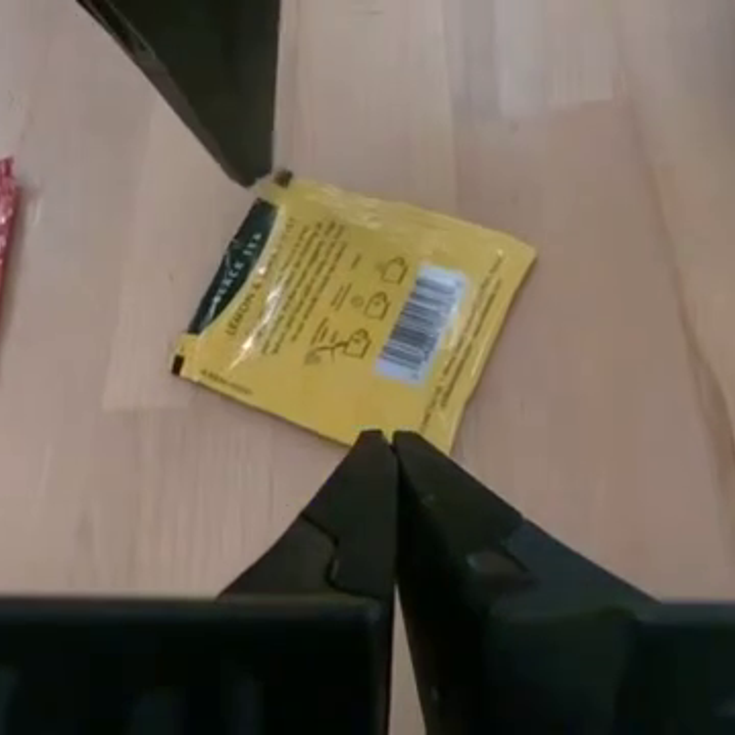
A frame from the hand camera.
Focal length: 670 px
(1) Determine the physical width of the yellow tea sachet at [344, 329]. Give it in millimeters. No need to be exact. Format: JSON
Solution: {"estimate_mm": 74}
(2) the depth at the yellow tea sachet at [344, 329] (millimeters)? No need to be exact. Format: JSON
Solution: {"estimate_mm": 161}
